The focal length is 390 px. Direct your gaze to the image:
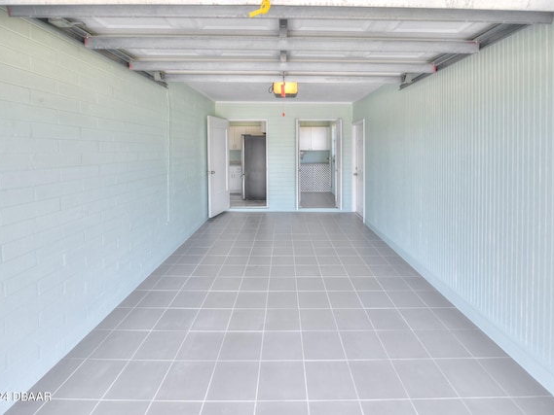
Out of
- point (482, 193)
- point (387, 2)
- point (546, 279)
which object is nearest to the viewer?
point (387, 2)

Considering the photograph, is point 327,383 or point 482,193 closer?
point 327,383

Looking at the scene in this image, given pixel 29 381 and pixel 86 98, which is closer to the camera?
pixel 29 381

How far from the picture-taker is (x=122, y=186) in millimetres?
3478

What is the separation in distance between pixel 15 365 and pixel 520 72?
337cm

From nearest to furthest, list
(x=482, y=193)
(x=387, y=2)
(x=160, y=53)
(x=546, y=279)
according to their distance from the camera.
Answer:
(x=387, y=2) < (x=546, y=279) < (x=482, y=193) < (x=160, y=53)

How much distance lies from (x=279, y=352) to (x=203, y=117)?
5.41 m

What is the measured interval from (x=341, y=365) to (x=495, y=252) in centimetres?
135

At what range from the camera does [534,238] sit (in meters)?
2.26

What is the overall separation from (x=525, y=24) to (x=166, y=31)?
2.37 m

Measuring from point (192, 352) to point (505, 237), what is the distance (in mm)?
2230

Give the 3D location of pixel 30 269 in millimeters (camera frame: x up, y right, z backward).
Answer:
(-350, -1381, -2202)

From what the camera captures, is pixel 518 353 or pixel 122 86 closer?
pixel 518 353

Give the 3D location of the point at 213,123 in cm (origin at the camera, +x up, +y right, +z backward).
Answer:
(162, -122, -751)

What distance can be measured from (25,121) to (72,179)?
21.7 inches

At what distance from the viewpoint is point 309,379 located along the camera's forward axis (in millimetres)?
2252

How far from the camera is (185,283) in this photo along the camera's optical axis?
3980 millimetres

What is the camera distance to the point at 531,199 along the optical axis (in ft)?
7.50

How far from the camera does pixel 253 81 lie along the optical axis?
4.27 m

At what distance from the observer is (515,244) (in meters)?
2.45

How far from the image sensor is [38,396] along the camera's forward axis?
2140 mm

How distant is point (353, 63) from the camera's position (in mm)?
3675

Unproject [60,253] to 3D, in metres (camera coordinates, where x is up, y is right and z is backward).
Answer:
(-0.29, -1.38, -2.50)
